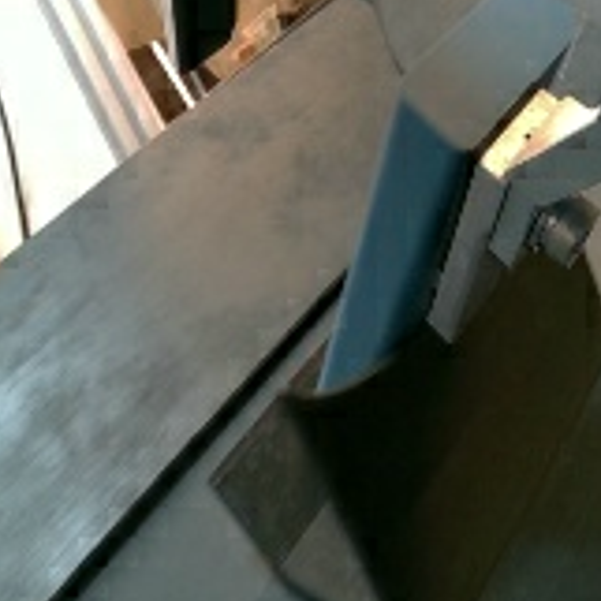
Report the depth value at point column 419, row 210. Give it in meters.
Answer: 0.123 m
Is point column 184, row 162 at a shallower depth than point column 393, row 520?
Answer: no
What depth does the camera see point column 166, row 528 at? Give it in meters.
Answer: 0.326 m
